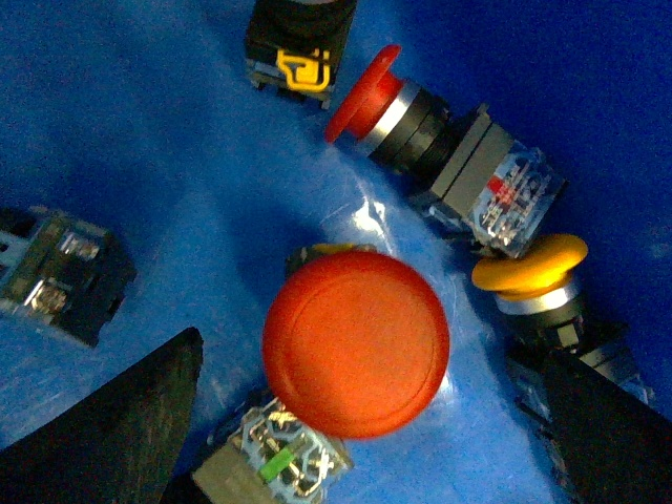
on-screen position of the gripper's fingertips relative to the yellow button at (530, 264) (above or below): Below.
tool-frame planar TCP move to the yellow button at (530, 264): 5.3 centimeters to the right, then 0.1 centimeters up.
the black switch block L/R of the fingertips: Left.
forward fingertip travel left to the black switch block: 5.5 centimeters.
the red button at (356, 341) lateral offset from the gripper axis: 0.5 centimeters to the left.
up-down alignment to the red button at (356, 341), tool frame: 1.6 centimeters up.
